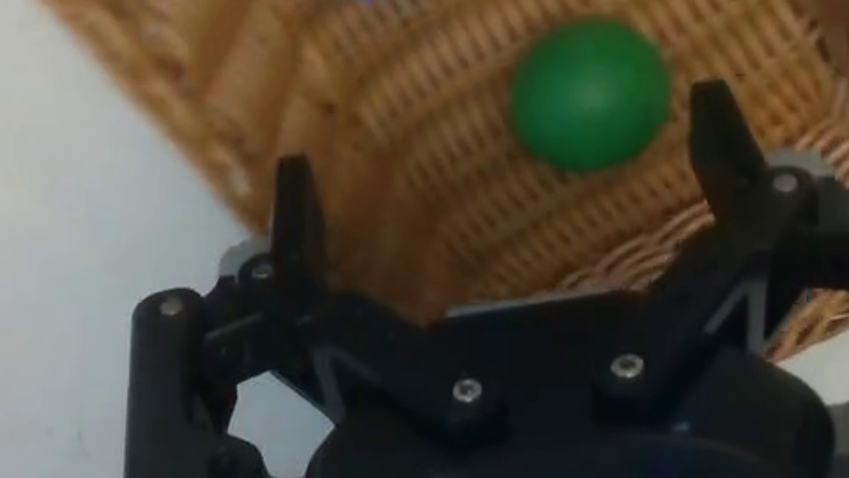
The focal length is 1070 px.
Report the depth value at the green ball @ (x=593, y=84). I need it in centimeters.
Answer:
~28.6 centimeters.
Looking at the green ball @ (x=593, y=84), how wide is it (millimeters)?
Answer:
~42 millimeters.
